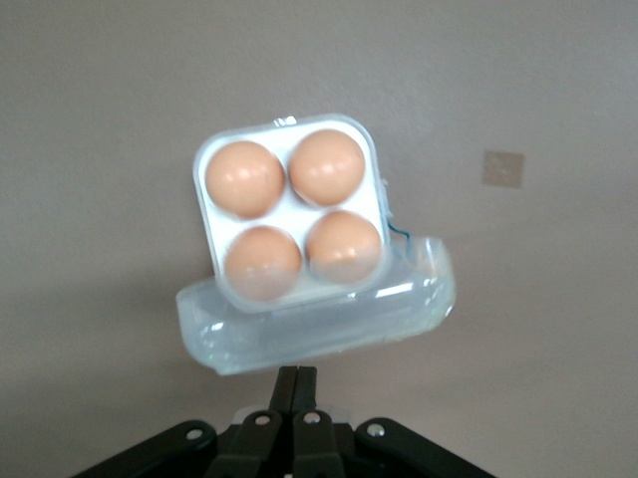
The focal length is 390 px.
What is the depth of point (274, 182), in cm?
19.7
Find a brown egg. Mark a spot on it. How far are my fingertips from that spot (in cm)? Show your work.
Where the fingertips would meet: pixel (297, 389), depth ~ 16.4 cm
Brown egg: pixel (326, 166), depth ~ 19.5 cm
Forward = object depth - fingertip depth = 19.5 - 16.4 = 3.1 cm
Right of the fingertips ~ 1.3 cm
Down from the fingertips ~ -10.1 cm
Total distance = sqrt(forward**2 + right**2 + down**2) = sqrt(3.1**2 + 1.3**2 + (-10.1)**2) = 10.6 cm
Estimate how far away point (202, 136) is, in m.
0.238
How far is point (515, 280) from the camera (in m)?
0.274
